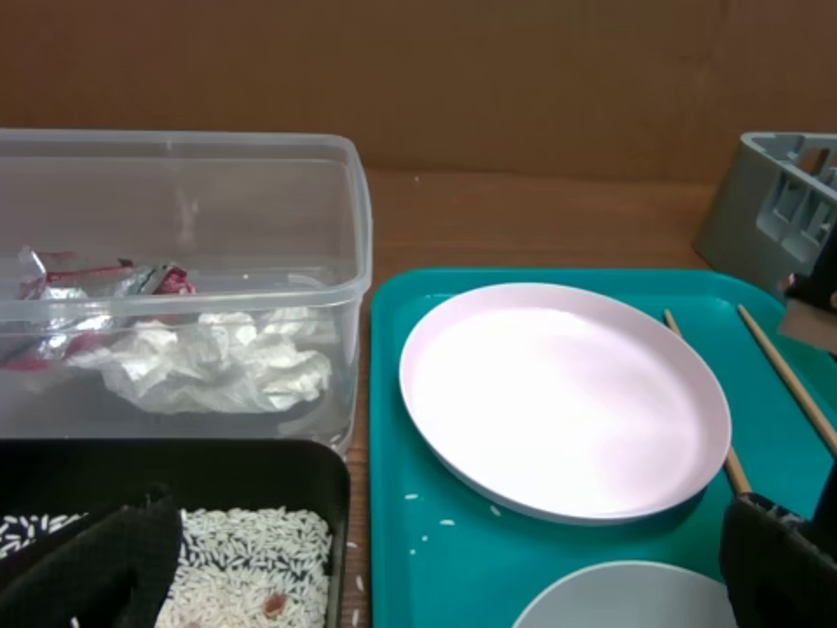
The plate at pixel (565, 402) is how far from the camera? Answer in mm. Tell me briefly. Along the camera's viewing axis, the plate at pixel (565, 402) is 333 millimetres out.
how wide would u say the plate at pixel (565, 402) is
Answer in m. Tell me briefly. The width of the plate at pixel (565, 402) is 0.181 metres.
